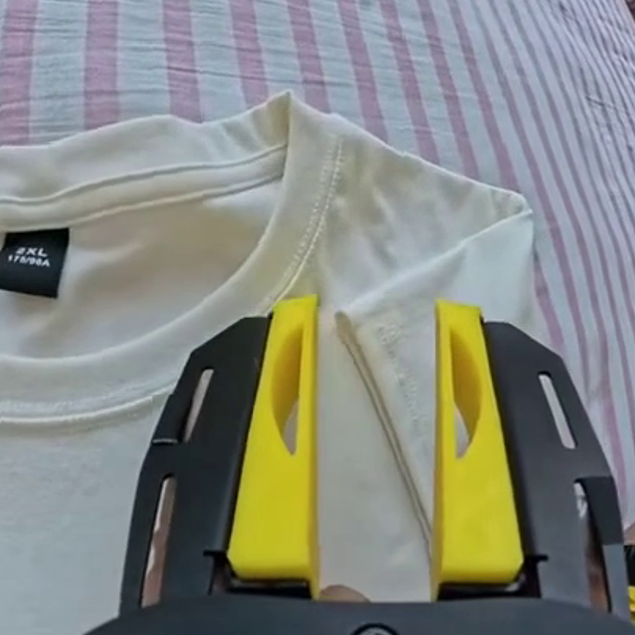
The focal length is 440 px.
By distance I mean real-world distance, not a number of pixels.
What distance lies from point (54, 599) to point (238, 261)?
195 mm

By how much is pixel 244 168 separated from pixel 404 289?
4.96 inches

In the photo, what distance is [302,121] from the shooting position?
0.248 metres

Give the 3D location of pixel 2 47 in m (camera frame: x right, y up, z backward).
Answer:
(-0.180, 0.146, -0.184)

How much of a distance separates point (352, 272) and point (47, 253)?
0.173 metres

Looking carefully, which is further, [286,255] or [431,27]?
[431,27]

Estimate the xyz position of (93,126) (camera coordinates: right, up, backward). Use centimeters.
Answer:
(-12.2, 10.0, -20.9)

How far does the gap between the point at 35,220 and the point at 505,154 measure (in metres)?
0.392

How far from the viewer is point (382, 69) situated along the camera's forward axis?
32.7cm

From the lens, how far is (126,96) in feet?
0.717

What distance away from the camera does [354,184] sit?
0.890ft

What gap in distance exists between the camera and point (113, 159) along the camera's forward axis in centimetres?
19.0

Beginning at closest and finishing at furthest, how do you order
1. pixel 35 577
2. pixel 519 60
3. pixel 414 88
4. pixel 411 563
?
pixel 35 577, pixel 411 563, pixel 414 88, pixel 519 60

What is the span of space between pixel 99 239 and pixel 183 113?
3.64 inches

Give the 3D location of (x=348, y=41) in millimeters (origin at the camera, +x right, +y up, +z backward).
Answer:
(21, 220, -312)

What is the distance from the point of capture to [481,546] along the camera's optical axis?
0.063 m

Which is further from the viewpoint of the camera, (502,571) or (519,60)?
(519,60)

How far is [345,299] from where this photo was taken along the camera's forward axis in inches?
10.55

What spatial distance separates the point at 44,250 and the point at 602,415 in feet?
1.651

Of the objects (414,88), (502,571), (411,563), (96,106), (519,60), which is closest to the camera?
(502,571)

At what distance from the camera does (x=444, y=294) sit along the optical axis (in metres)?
0.300

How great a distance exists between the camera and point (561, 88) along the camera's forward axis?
481 millimetres

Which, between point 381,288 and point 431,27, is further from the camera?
point 431,27
